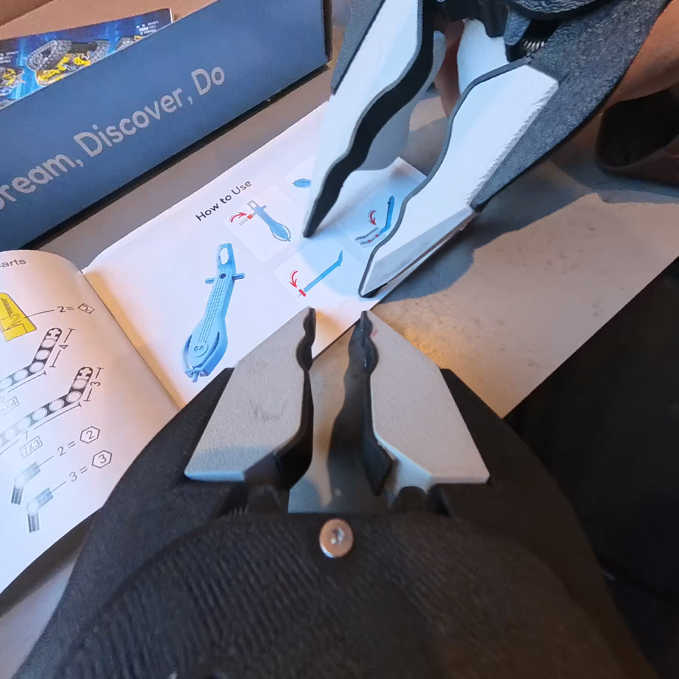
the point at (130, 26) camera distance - 22.6 centimetres
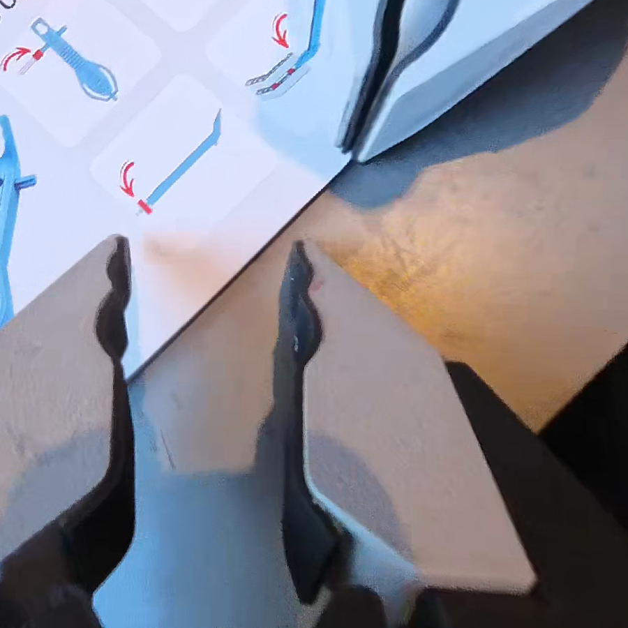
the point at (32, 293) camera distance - 15.2 centimetres
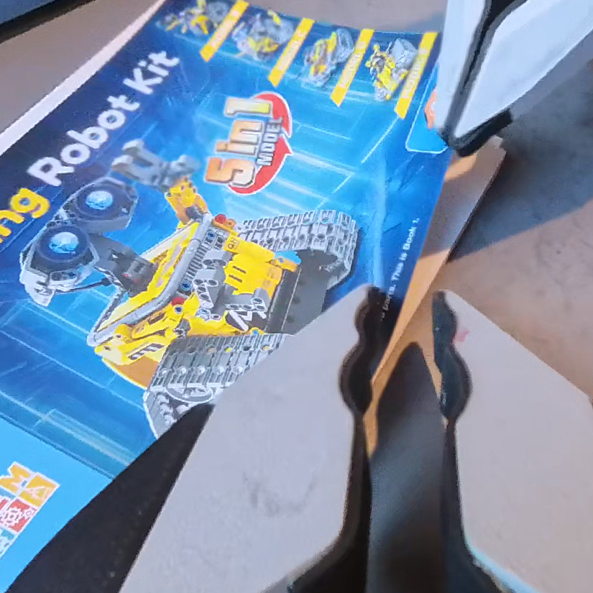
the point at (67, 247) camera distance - 17.8 centimetres
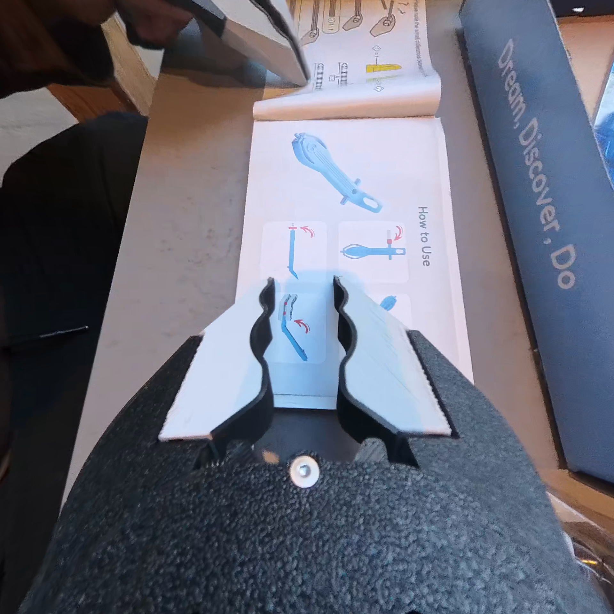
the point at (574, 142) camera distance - 11.4 centimetres
